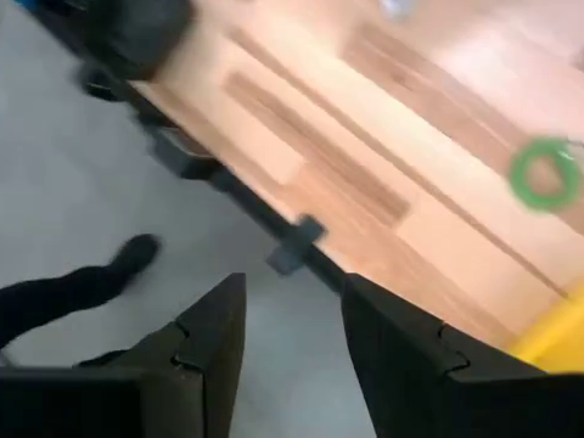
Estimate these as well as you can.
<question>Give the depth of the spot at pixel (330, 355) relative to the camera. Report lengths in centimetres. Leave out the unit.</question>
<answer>117.2</answer>
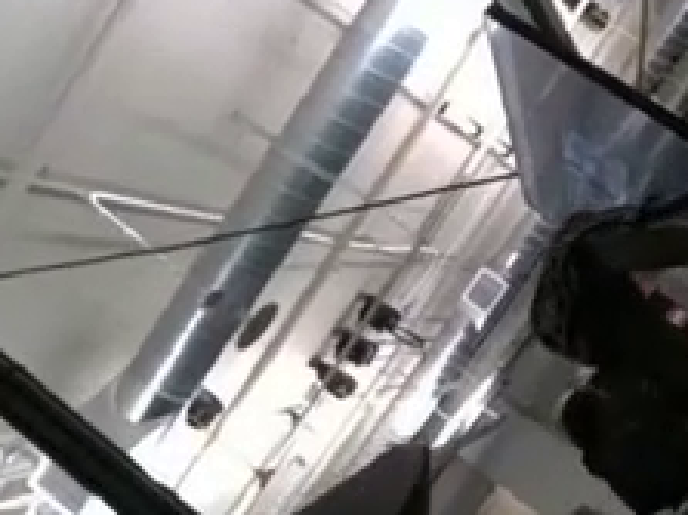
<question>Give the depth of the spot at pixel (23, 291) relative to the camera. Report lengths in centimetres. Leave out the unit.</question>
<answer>387.8</answer>
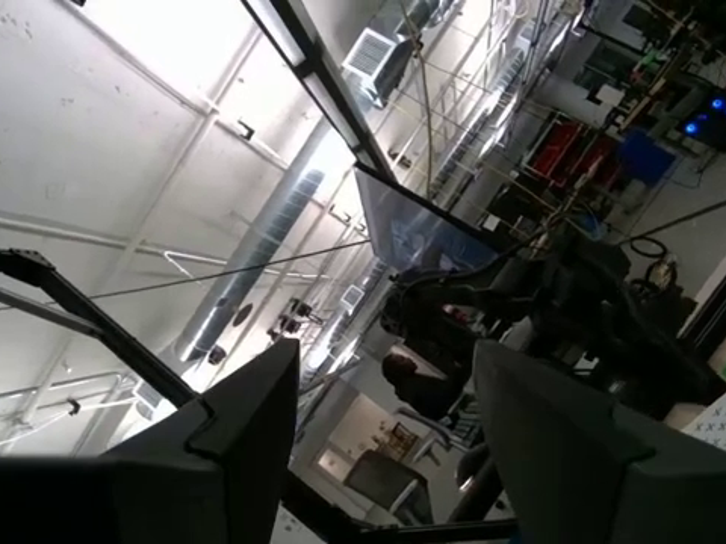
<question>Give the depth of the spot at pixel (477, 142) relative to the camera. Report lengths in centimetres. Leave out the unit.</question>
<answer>564.9</answer>
